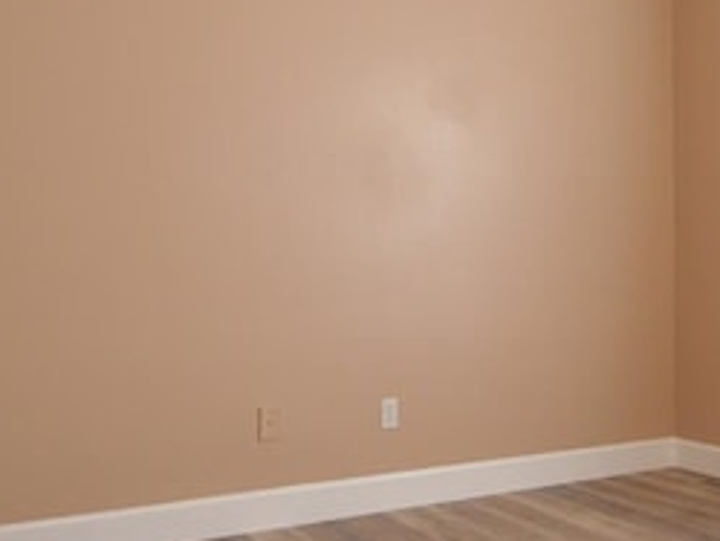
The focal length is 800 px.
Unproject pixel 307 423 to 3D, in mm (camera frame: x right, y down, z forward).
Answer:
(-178, 554, 2989)

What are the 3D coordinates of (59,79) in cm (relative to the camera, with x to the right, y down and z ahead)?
(-94, -61, 262)

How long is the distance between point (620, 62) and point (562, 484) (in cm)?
198

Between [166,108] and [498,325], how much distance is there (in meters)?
1.61

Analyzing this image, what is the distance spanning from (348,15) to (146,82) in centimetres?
83

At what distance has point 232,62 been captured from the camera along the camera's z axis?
2865mm

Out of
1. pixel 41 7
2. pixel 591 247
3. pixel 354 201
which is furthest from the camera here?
pixel 591 247

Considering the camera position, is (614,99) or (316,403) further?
(614,99)

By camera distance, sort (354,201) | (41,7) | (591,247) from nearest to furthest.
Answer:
(41,7)
(354,201)
(591,247)

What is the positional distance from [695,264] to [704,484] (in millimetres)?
1008

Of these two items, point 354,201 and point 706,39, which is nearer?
point 354,201

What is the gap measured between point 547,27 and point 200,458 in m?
2.33

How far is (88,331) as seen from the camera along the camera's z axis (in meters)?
2.66

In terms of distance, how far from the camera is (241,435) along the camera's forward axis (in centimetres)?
288

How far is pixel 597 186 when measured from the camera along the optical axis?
365 cm

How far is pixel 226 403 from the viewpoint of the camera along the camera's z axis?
286 centimetres

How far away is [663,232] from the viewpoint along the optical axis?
3.82 metres

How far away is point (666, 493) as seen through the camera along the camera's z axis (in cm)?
331

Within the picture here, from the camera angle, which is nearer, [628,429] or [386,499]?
[386,499]

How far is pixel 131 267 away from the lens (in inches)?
107

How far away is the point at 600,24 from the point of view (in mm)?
3656

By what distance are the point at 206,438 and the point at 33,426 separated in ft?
1.78

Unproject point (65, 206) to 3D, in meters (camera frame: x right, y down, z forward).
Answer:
(-0.92, -0.21, 2.63)
